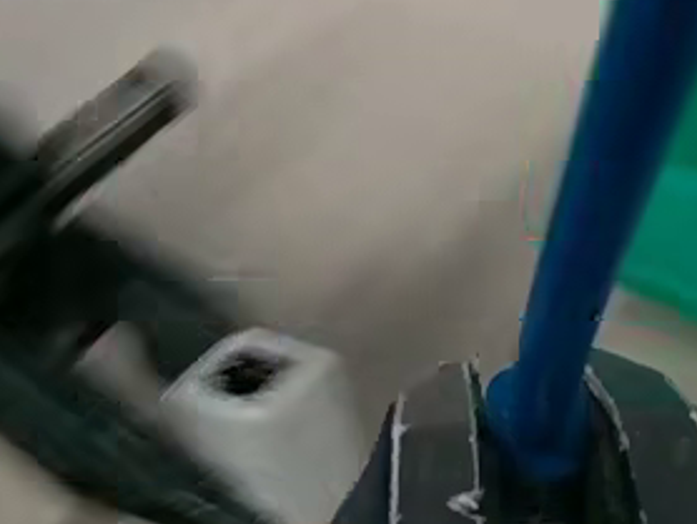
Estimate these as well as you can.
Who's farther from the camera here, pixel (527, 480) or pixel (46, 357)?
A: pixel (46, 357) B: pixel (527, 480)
A: pixel (46, 357)
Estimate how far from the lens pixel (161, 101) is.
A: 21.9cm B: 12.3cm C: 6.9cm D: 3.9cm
A: 21.9cm
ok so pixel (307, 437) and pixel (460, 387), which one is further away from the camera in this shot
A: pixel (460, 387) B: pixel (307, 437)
B: pixel (307, 437)
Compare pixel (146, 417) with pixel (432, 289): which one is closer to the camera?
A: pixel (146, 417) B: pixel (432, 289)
A: pixel (146, 417)
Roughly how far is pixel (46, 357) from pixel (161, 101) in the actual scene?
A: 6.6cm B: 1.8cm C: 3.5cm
A: 6.6cm
